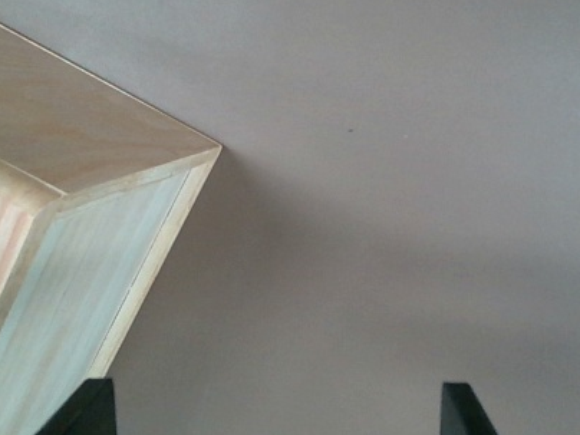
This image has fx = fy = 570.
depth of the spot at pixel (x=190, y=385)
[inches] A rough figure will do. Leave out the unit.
23
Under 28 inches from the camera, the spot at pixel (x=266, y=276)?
Yes
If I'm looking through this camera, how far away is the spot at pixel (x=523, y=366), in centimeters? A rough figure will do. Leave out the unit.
54
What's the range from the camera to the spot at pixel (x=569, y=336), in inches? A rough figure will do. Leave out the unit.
21
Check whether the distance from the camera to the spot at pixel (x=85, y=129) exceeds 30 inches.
No
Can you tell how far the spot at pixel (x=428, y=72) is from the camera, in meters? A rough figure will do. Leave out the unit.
0.48
